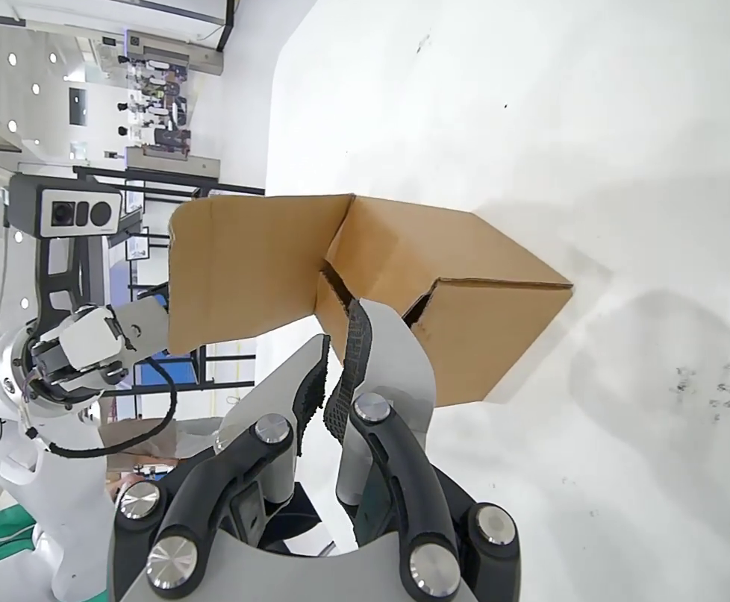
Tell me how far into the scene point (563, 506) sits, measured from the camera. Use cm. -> roughly 17.5 cm
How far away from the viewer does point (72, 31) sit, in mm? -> roughly 3187 mm
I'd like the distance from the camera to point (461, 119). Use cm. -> roughly 24.0 cm
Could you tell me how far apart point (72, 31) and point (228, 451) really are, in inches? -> roughly 197.8 in
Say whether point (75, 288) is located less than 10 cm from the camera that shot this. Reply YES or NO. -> NO
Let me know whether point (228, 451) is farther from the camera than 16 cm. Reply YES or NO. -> NO
